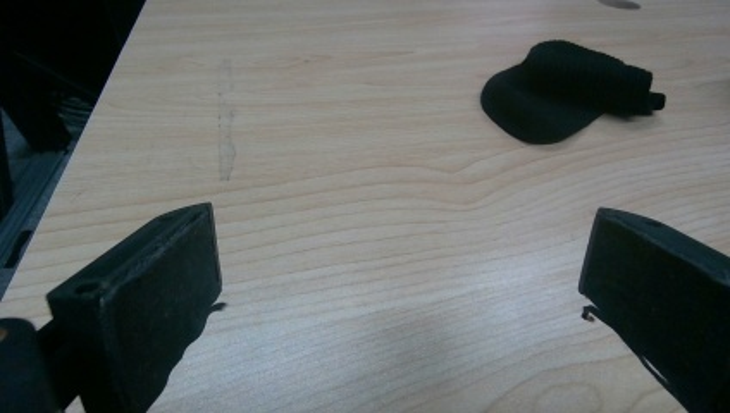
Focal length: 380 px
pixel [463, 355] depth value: 132 mm.
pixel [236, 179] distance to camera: 194 mm.
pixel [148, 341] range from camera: 64 mm.
